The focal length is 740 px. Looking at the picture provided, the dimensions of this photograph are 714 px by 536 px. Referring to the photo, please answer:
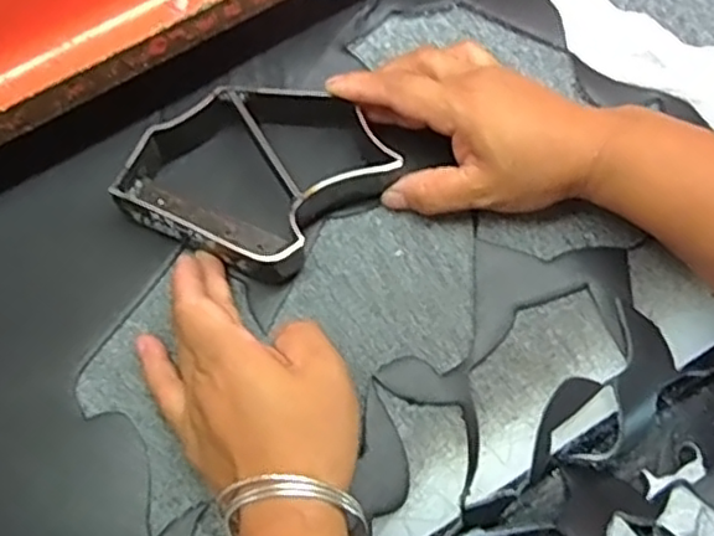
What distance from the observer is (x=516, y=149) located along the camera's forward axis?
1.262ft

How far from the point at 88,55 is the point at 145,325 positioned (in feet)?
0.479

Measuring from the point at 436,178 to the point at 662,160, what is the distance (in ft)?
0.375

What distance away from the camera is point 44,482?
0.375 meters

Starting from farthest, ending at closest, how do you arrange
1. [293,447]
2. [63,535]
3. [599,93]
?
[599,93] → [63,535] → [293,447]

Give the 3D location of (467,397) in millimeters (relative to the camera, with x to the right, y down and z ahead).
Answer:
(57, 67, 385)

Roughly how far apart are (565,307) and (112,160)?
0.290m

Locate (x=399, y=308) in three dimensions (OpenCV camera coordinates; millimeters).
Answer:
(24, 22, 409)

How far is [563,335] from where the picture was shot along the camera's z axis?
0.402 m

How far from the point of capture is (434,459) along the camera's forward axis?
0.379 meters

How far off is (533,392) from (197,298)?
0.180 meters

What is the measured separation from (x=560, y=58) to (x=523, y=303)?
166 millimetres

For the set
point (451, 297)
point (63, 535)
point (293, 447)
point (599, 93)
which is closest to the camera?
point (293, 447)

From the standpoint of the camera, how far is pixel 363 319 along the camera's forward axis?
406 millimetres

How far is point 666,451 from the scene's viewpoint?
0.410 m

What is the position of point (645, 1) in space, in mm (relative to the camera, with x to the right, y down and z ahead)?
(189, -174, 486)

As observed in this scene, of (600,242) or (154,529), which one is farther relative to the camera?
(600,242)

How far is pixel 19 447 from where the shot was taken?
0.379m

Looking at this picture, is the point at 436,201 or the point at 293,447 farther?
the point at 436,201

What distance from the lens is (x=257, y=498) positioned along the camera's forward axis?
319 millimetres

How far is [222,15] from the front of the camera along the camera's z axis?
41.2cm

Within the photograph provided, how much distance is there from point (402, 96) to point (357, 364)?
145mm

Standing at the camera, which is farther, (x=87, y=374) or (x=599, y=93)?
(x=599, y=93)
